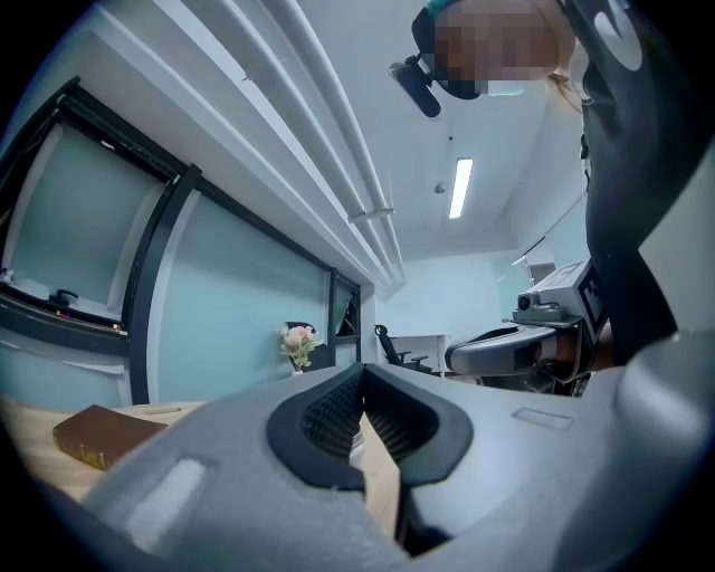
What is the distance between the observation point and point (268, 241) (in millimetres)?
1256

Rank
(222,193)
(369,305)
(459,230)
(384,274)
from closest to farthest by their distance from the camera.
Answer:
(222,193), (369,305), (384,274), (459,230)

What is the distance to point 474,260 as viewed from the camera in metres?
3.201

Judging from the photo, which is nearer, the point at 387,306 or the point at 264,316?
the point at 264,316

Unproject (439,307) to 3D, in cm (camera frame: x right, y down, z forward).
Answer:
(162.2, 49.9, 319.6)

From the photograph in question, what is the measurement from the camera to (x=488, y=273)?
3018mm

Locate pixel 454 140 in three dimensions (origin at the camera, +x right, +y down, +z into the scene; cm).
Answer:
(130.6, -197.4, 172.0)

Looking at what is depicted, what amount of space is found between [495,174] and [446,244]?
5.749 feet

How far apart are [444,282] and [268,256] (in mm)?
3251

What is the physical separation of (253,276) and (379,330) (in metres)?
1.839

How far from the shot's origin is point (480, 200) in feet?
8.984

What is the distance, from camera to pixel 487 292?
2.926 meters

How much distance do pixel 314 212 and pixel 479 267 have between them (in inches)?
135.40

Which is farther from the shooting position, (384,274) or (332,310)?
(384,274)

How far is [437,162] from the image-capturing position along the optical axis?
209.1 cm

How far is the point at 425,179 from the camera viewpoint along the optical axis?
2.413m

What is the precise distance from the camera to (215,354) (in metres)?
0.754

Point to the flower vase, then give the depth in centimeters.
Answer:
(297, 345), 63.5 centimeters
